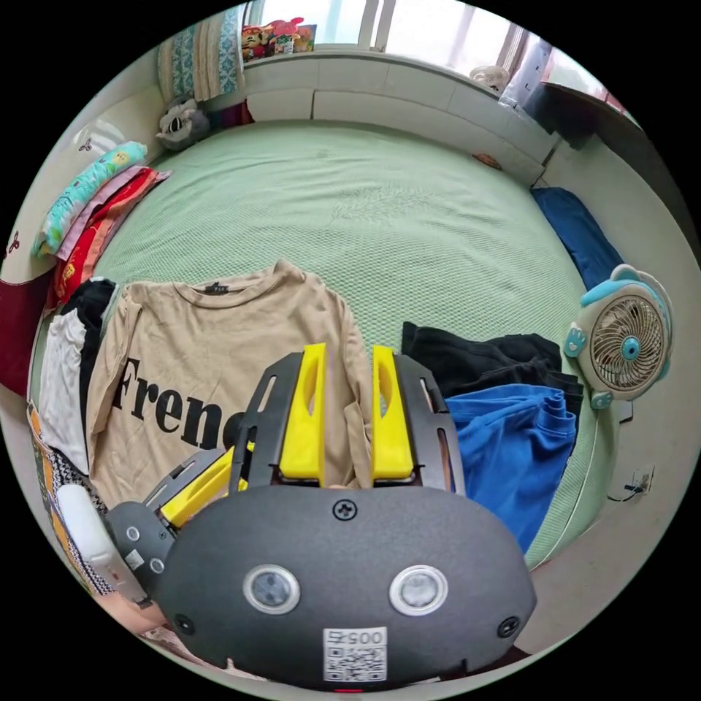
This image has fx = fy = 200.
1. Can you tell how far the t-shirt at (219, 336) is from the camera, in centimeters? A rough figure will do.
Somewhere near 28 cm.
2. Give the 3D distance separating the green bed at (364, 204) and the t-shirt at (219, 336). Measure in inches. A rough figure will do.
My estimate is 17 in.
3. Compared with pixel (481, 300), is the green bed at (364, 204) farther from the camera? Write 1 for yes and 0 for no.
1
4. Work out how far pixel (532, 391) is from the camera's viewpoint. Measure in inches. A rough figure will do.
It's roughly 8 in from the lens.
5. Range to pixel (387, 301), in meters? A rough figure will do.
About 0.32 m.
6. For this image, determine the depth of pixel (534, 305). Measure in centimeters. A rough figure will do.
I'd estimate 37 cm.
